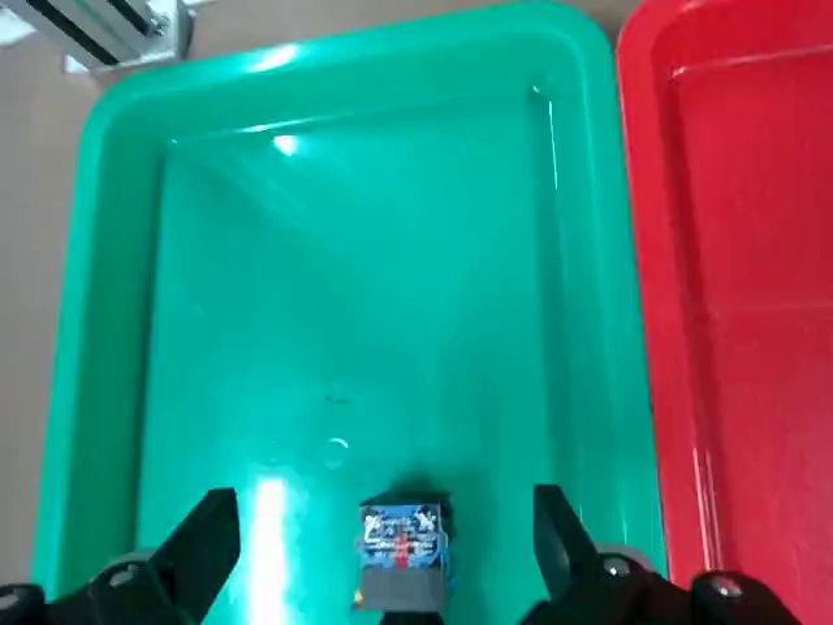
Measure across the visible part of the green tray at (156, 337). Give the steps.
Actual span ≈ 26.2 cm
Opposite edges: (56, 357), (637, 301)
Apparent span = √((637 - 56)² + (357 - 301)²) = 584 px
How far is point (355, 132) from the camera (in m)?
0.258
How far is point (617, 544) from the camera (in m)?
0.180
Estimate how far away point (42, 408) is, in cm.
27.1
